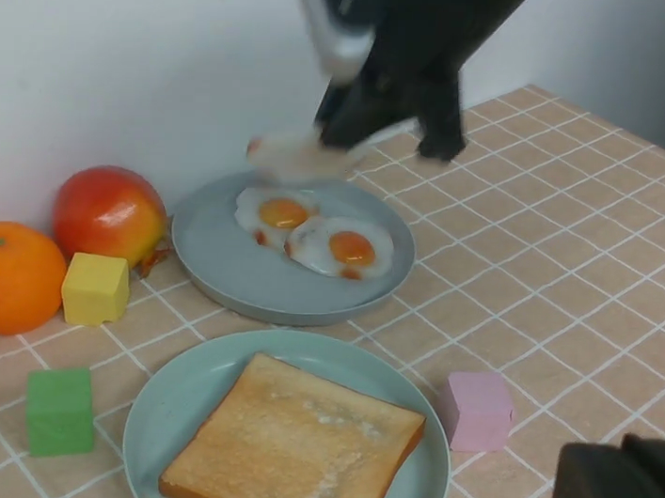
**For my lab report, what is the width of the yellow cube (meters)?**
About 0.044 metres

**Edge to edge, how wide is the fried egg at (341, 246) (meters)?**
About 0.083 metres

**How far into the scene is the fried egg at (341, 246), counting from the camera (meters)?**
About 0.656 metres

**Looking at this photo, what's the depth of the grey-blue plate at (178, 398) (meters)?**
About 0.524 metres

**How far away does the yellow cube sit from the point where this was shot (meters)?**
About 0.554 metres

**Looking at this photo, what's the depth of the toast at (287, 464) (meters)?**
About 0.475 metres

